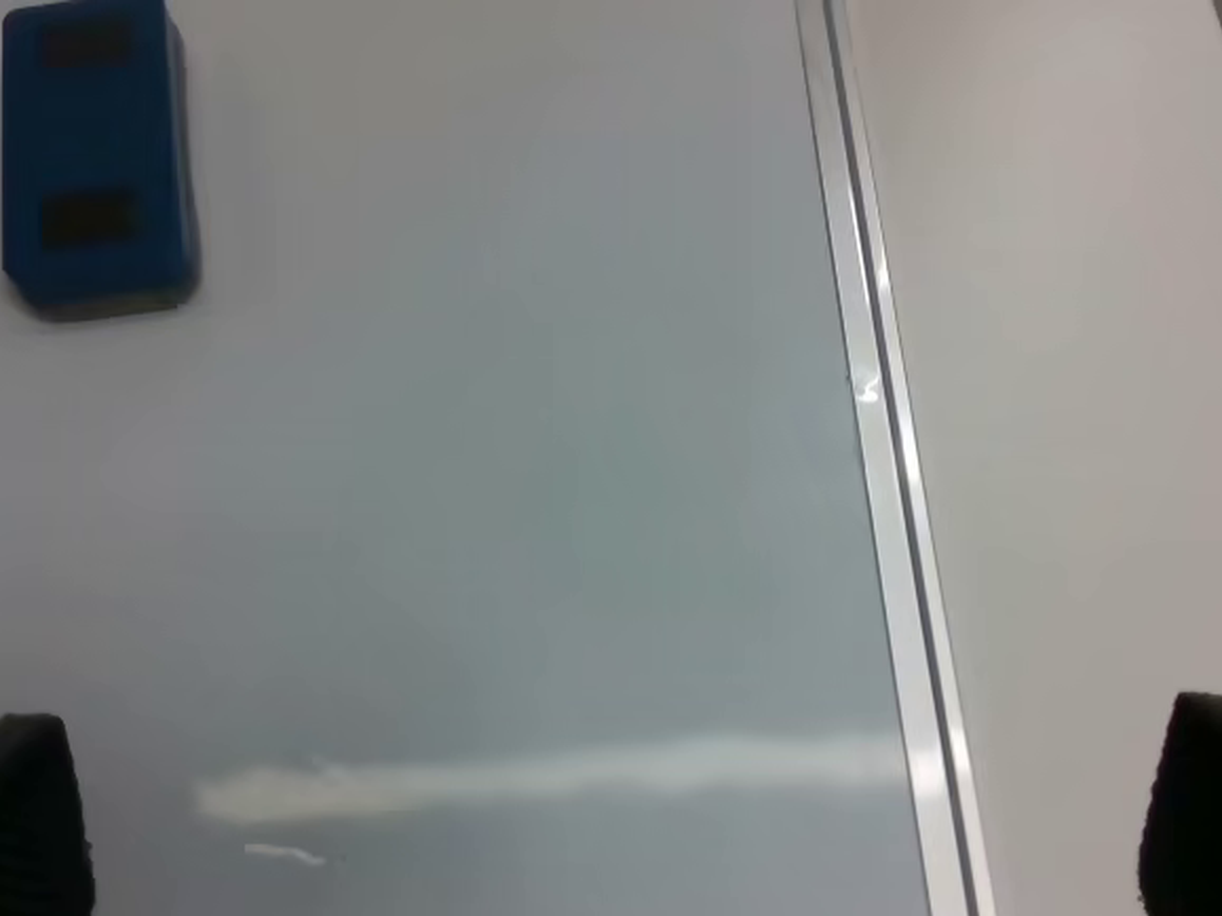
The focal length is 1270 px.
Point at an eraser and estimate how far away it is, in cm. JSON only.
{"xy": [93, 155], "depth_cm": 40.8}
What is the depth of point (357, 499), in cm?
38.9
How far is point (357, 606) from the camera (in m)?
0.375
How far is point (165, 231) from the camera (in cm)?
40.1
